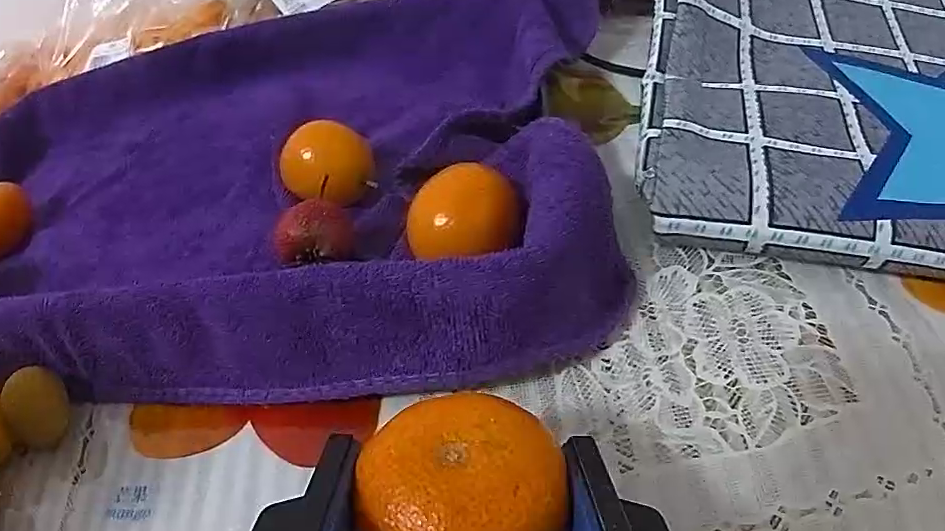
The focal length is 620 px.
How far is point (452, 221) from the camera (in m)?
0.167
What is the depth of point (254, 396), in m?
0.162
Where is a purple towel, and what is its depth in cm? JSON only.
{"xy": [210, 176], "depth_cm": 25.1}
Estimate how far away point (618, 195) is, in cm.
21.0
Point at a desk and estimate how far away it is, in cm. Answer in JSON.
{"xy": [900, 516], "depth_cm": 11.1}
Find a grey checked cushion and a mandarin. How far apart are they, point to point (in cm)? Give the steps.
Grey checked cushion: at (900, 56), depth ≈ 20.5 cm
Mandarin: at (462, 496), depth ≈ 9.6 cm
Gap across the image ≈ 23.7 cm
Depth gap = 20.5 - 9.6 = 10.9 cm
Distance = sqrt(gap across the image^2 + depth gap^2) = sqrt(23.7^2 + 10.9^2) = 26.1 cm
